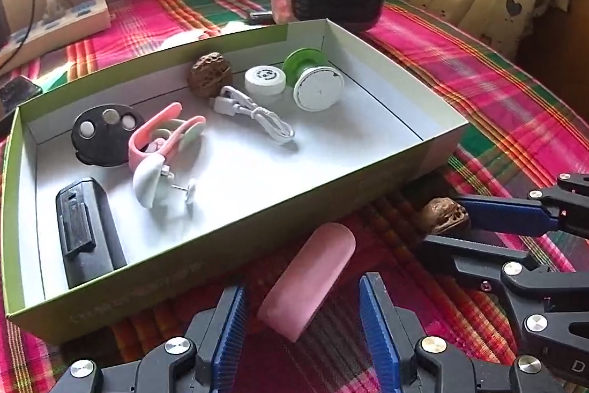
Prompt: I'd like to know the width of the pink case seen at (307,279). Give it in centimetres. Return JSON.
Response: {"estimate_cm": 1.8}

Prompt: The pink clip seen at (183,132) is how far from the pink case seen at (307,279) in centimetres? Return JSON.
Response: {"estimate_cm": 10.6}

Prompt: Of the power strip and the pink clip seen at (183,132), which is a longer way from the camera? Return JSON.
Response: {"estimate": "power strip"}

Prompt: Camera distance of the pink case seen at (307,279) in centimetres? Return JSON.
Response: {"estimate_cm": 11.9}

